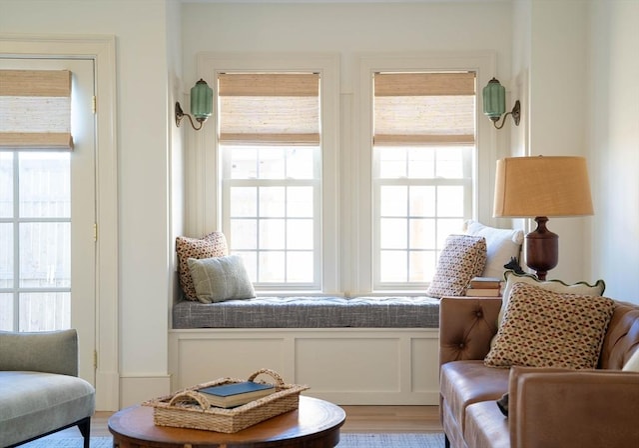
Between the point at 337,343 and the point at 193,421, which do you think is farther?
the point at 337,343

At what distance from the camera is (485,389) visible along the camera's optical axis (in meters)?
3.13

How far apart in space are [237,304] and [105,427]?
1012mm

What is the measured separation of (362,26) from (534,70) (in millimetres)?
1162

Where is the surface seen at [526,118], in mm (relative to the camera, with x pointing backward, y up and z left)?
(-4961, 626, -1230)

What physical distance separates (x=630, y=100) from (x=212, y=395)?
2584 mm

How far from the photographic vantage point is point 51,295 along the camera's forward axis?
4.85 metres

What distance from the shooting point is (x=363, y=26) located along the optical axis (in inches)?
212

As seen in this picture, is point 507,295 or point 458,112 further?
point 458,112

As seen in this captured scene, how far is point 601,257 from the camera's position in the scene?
4.59 metres

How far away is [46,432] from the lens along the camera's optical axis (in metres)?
3.43

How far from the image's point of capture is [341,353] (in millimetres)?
4887

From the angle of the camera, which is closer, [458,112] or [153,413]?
[153,413]

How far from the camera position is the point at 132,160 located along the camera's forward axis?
15.9ft

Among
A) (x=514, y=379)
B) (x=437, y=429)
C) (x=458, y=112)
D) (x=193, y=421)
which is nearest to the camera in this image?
(x=514, y=379)

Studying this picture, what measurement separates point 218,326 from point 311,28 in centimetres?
200

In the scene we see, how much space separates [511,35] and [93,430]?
3.47 metres

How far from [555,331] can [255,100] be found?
9.13 ft

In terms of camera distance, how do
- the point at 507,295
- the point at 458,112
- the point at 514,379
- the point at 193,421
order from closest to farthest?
the point at 514,379 → the point at 193,421 → the point at 507,295 → the point at 458,112

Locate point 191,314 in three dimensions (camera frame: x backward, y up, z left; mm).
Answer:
(-4883, -528, 750)

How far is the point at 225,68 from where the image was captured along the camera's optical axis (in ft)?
17.6

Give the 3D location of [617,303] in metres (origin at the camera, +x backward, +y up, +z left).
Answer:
(-3.32, -0.32, -1.19)

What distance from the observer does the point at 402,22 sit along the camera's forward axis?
17.7 feet
